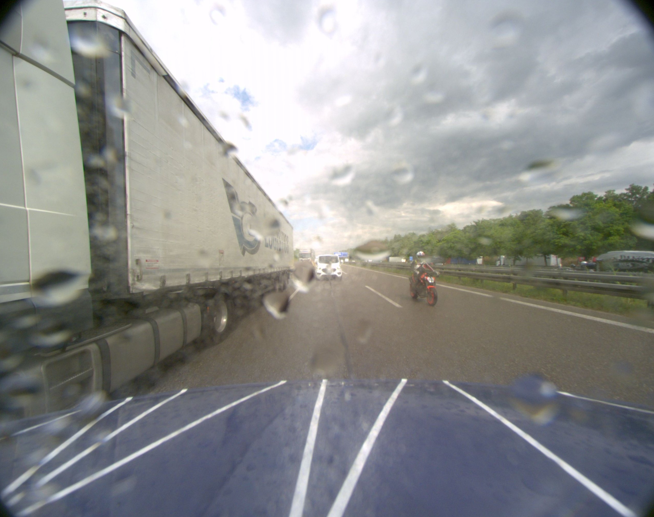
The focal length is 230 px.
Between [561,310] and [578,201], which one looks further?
[578,201]

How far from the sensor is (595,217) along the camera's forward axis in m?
32.8

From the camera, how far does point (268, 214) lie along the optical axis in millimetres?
8613

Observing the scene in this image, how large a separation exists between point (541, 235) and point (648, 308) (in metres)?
45.1

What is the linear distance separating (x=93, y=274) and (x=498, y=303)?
32.4 ft

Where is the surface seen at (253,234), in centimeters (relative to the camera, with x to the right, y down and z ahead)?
(-213, -67, 670)

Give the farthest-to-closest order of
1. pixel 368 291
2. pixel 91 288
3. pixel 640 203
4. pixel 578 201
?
pixel 640 203
pixel 578 201
pixel 368 291
pixel 91 288

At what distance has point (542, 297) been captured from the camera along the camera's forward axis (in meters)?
8.02

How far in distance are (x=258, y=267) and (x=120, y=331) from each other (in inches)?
174

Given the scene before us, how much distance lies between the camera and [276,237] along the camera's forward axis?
10071 mm

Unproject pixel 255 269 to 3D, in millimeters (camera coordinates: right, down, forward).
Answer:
(-2100, 313, 6844)

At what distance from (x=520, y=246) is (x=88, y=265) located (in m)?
66.7

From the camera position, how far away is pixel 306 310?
775 cm

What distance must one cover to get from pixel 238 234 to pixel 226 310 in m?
1.75

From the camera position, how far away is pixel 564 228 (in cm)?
3487

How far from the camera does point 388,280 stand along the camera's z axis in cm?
1680

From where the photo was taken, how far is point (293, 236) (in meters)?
15.8

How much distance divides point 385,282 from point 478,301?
7.78m

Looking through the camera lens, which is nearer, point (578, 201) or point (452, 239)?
point (578, 201)

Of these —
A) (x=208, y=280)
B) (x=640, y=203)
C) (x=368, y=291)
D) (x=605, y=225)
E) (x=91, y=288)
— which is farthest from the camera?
(x=640, y=203)

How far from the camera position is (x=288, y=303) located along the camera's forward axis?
8.99m

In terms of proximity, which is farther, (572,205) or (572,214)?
(572,205)

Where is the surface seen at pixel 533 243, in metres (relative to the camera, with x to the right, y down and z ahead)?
(38.09, -2.65, 43.70)
